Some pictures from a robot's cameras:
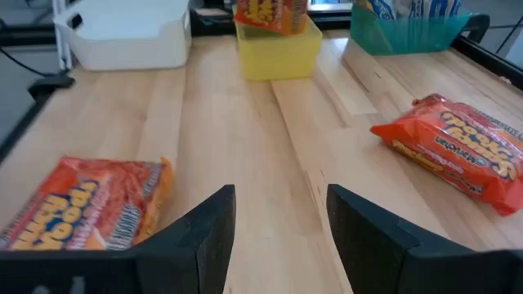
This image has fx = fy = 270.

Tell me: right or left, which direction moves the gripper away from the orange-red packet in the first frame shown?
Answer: left
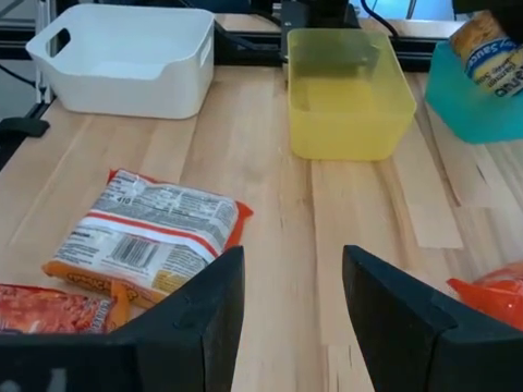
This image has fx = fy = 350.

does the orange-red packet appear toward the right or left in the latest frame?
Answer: left
